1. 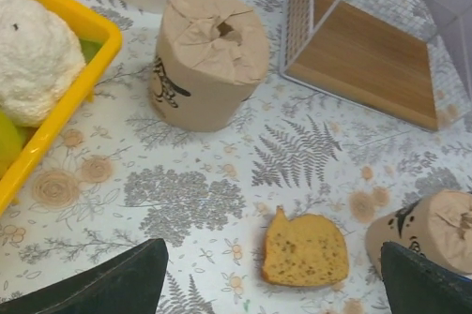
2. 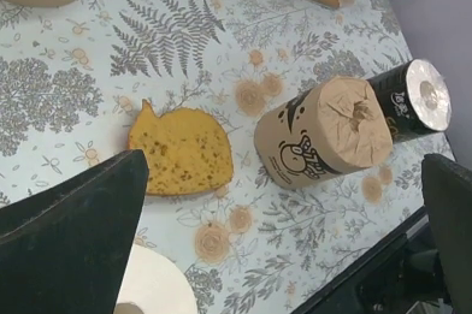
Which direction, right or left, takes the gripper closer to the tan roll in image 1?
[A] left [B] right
[B]
